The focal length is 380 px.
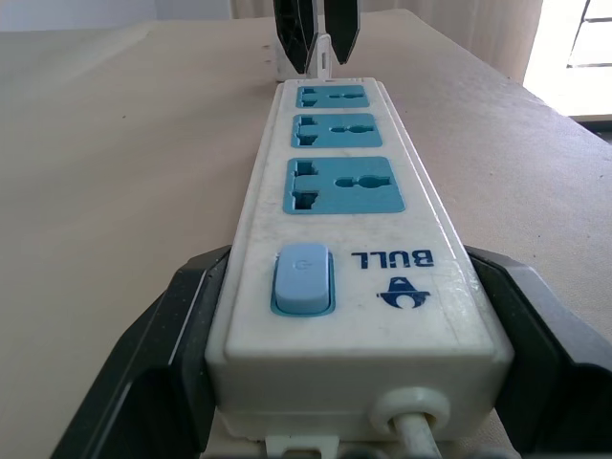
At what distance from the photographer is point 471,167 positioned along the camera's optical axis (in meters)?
0.19

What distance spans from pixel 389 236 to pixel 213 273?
41mm

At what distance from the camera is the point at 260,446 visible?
0.08m

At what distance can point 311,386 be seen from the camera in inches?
2.74

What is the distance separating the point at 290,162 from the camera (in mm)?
125

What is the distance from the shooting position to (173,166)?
0.656 ft

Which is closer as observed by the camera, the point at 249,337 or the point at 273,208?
the point at 249,337

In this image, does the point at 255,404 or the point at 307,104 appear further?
the point at 307,104

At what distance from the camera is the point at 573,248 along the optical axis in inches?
5.32

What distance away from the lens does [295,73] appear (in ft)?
0.96

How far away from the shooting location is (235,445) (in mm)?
85

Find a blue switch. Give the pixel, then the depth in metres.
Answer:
(303, 279), 0.074 metres

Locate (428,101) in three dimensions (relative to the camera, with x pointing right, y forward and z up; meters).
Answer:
(0.086, 0.264, 0.091)

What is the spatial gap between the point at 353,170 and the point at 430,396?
70 millimetres

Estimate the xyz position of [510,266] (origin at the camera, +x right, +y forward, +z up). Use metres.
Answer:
(0.042, 0.077, -0.007)

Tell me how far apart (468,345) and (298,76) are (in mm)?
271

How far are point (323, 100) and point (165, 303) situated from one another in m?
0.13

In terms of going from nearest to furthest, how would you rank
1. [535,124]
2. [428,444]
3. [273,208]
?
[428,444], [273,208], [535,124]
